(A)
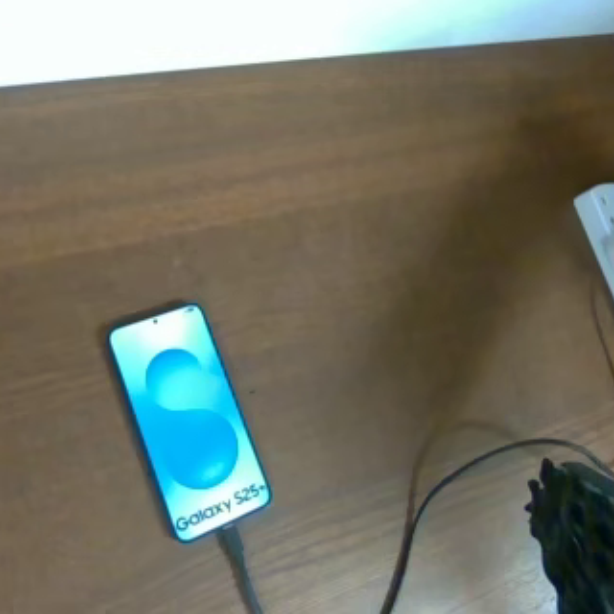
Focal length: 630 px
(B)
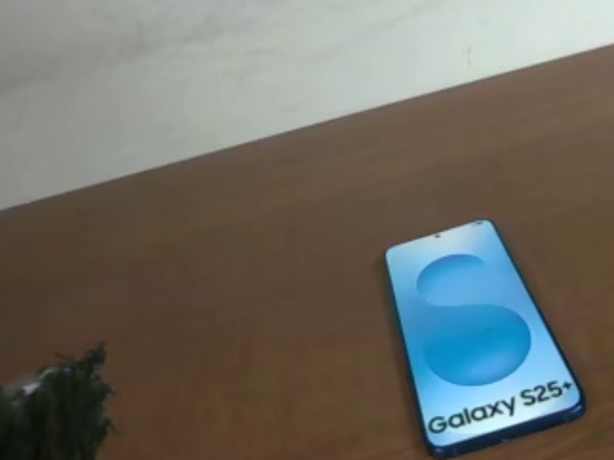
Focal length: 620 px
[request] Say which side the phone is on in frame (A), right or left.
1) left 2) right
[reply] 1)
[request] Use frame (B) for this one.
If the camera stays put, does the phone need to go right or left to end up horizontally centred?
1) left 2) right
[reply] 1)
